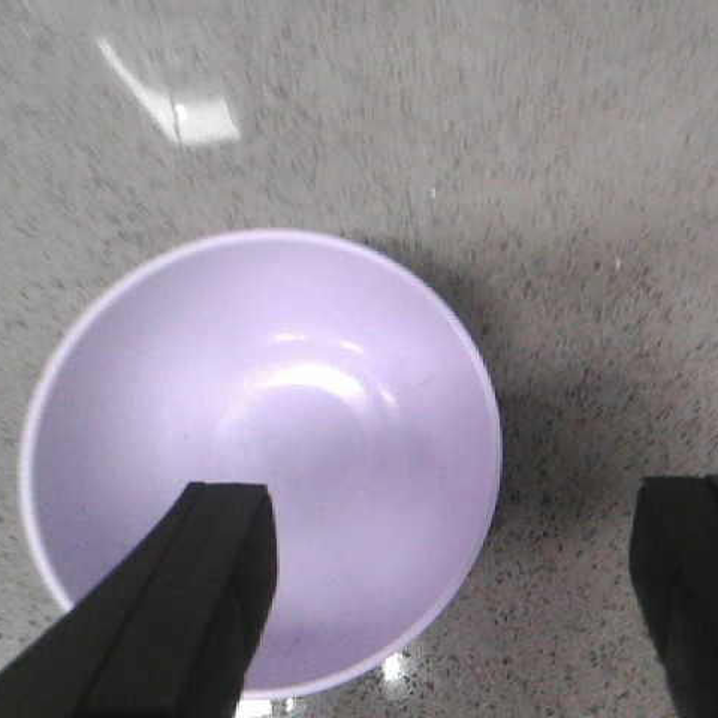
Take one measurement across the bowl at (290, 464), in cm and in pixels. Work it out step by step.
Real span: about 13.0 cm
Opposite edges: (57, 350), (476, 556)
Apparent span = sqrt((476 - 57)^2 + (556 - 350)^2) = 467 px
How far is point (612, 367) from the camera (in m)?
0.291
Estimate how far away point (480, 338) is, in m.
0.284
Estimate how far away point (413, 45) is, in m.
0.311
